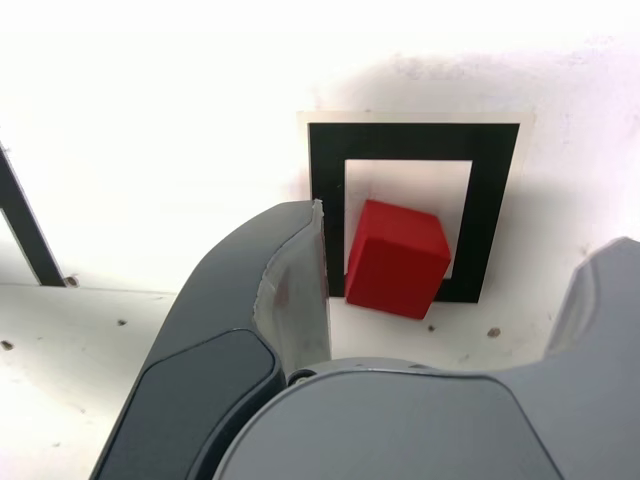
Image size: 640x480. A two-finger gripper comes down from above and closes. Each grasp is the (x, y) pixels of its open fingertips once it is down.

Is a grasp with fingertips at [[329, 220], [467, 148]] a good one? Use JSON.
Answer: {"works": false, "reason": "slips"}

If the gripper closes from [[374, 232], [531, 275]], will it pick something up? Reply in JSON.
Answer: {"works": false, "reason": "finger_hits_object"}

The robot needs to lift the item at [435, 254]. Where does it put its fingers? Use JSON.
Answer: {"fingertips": [[320, 223], [461, 273]]}

